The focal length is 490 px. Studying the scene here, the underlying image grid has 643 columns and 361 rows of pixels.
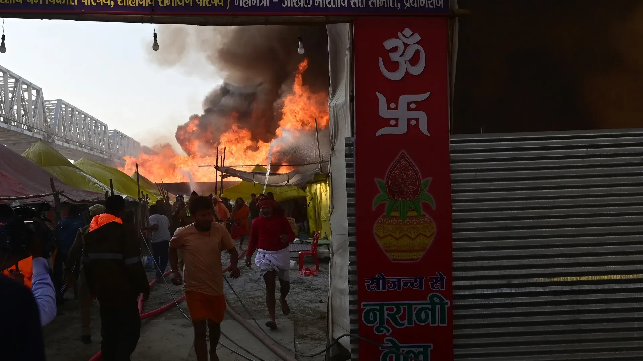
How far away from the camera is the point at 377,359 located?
4191mm

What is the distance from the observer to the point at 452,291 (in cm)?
420

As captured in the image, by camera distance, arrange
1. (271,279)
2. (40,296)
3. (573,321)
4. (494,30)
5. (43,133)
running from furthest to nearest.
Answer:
(43,133) > (271,279) > (494,30) > (573,321) > (40,296)

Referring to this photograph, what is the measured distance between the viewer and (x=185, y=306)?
8.73 m

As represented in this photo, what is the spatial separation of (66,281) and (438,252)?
410 centimetres

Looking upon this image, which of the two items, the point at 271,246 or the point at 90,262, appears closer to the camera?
the point at 90,262

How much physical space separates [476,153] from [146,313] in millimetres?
5774

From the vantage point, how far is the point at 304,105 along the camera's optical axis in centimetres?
2705

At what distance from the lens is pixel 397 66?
4281 millimetres

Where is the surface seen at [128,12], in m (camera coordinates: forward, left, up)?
(4.21, 1.66, 1.45)

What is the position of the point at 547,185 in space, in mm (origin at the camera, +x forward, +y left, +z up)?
(4211, -1939, -45)

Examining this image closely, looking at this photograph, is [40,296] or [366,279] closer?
[40,296]

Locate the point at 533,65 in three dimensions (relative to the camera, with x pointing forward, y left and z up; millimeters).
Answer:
(5656, -2453, 1332)

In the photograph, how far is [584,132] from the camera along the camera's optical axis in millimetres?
4250

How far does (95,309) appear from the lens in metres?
8.78

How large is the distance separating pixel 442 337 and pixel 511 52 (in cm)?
342

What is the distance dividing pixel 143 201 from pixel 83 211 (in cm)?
457

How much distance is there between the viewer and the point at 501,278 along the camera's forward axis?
416 cm

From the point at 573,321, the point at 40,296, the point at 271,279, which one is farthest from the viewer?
the point at 271,279

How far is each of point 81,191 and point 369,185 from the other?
37.4 feet

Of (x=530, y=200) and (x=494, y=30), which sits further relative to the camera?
(x=494, y=30)

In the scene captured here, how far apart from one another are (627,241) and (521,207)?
0.92 m

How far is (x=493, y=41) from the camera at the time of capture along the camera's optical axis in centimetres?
572
